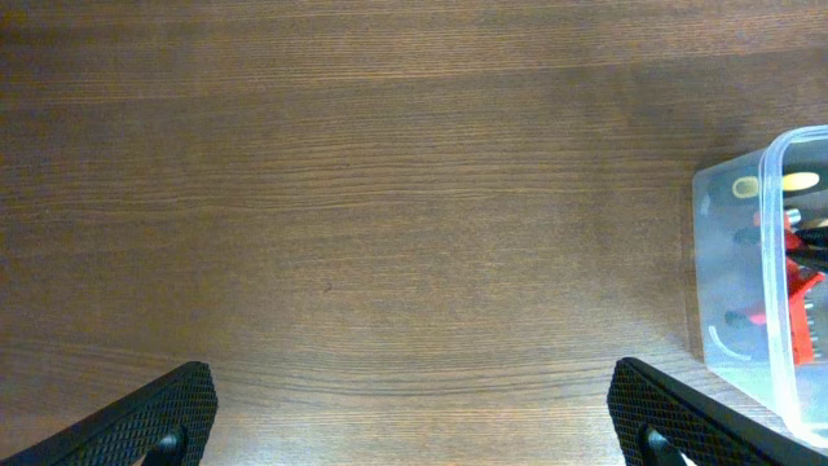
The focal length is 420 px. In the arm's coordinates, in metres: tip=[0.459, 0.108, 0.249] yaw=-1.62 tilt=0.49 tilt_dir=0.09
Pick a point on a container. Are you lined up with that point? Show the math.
Container: pixel (743, 202)
Where the gripper would land: (437, 282)
Gap right in the image ≈ 0.206 m
Gap up in the image ≈ 0.061 m
Image right, in the arm's axes = (cos(yaw), sin(yaw)) = (cos(-1.62), sin(-1.62)) = (-0.049, -0.999)
Image up, in the arm's axes = (-sin(yaw), cos(yaw)) = (0.999, -0.049)
Move = gap right × image right + gap up × image up = 0.206 × (-0.049, -0.999) + 0.061 × (0.999, -0.049) = (0.051, -0.209) m
New position = tip + move = (0.459, 0.108) + (0.051, -0.209) = (0.510, -0.101) m
Distance to move = √(0.051² + (-0.209)²) = 0.215 m
Lined up (within 0.02 m)? 0.215 ≥ 0.02, so no
